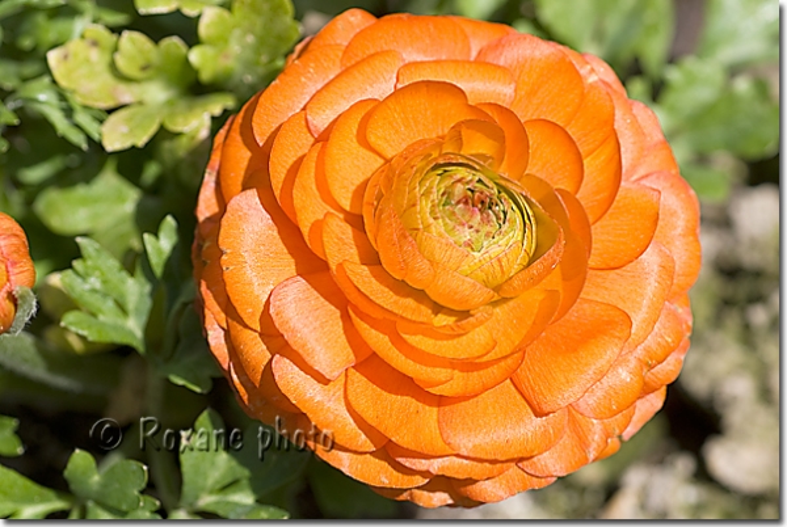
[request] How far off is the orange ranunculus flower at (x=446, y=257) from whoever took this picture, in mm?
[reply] 176 mm.
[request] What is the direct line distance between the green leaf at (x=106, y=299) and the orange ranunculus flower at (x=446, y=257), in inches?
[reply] 2.6 in.
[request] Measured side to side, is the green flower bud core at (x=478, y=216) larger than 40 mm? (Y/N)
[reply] N.
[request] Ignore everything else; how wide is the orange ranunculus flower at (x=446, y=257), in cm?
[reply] 7.4 cm.
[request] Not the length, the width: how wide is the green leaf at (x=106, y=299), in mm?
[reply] 22 mm.
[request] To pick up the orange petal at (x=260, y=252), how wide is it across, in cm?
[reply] 1.9 cm.
